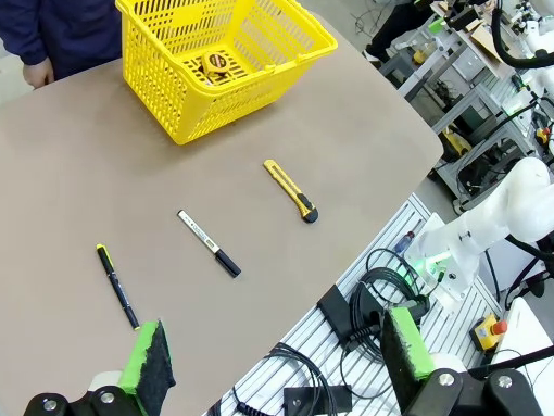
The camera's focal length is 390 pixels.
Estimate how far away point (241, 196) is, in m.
0.690
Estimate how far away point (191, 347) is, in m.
0.531
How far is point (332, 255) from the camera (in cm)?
70.4
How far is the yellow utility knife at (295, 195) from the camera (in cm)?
74.3
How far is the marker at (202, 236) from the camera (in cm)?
61.7
